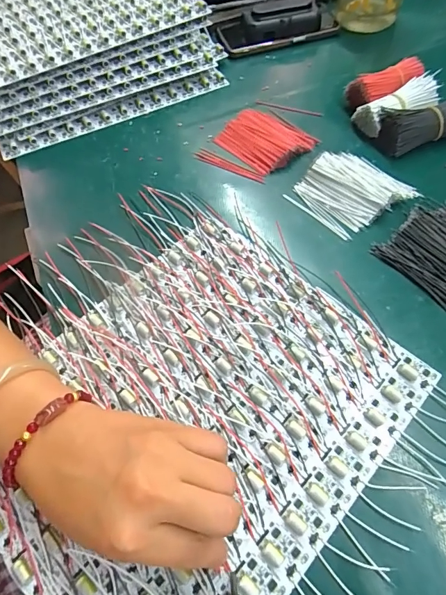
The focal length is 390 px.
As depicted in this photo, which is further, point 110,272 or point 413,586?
point 110,272

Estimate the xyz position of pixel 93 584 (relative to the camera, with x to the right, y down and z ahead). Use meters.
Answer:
(-0.078, 0.174, 0.234)

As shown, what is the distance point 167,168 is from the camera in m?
0.425

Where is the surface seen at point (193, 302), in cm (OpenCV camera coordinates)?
(-2.5, 0.4, 33.1)

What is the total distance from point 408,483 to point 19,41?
605mm

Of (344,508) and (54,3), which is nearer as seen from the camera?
(344,508)

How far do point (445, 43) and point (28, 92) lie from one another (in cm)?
52.8

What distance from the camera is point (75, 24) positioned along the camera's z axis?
1.581ft

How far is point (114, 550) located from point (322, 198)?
33.7 centimetres

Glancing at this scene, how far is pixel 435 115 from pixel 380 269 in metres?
0.188

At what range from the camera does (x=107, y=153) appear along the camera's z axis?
440 millimetres

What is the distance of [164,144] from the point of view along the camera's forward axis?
0.447 meters

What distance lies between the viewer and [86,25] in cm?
47.9

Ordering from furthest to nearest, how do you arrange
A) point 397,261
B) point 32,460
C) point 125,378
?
1. point 397,261
2. point 125,378
3. point 32,460

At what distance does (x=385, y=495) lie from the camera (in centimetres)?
25.4

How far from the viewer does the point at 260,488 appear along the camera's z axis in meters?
0.255

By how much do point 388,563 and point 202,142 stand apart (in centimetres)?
41.8

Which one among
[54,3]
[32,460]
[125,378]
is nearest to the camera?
[32,460]

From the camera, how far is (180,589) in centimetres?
23.3

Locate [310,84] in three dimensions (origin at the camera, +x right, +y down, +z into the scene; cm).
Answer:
(12.3, -29.8, 54.2)

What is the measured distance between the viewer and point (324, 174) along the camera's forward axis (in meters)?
0.391

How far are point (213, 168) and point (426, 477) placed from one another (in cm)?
34.3

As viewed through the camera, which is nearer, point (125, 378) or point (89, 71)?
point (125, 378)
